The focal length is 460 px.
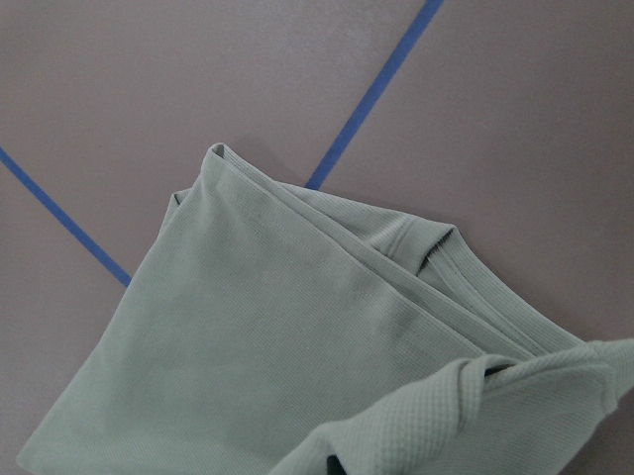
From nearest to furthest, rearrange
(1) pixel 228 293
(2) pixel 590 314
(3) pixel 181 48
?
(2) pixel 590 314 < (1) pixel 228 293 < (3) pixel 181 48

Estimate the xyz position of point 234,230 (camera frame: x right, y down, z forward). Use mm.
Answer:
(-62, -4, 337)

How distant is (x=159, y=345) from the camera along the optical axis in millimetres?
361

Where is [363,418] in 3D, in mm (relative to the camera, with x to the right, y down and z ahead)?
(16, 65, 164)

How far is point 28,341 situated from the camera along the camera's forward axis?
16.51 inches

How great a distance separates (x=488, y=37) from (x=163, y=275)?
11.28 inches

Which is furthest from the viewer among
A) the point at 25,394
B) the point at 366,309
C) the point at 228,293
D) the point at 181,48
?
the point at 25,394

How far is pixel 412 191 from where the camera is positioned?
0.293 metres

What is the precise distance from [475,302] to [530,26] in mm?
169

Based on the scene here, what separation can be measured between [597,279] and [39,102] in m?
0.474

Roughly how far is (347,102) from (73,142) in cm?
25.6

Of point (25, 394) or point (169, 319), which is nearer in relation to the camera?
point (169, 319)

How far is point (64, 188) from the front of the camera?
0.410 m

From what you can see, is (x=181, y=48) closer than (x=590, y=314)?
No

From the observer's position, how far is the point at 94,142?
399mm

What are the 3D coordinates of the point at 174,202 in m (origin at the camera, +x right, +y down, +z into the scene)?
(-0.113, -0.027, 0.362)

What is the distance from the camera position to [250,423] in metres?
0.330

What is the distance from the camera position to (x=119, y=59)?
1.286ft

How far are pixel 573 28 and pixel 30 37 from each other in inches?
18.15

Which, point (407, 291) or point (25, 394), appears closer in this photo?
point (407, 291)

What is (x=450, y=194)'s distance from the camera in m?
0.285

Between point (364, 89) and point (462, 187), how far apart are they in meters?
0.094

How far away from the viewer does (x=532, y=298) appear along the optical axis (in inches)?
10.50
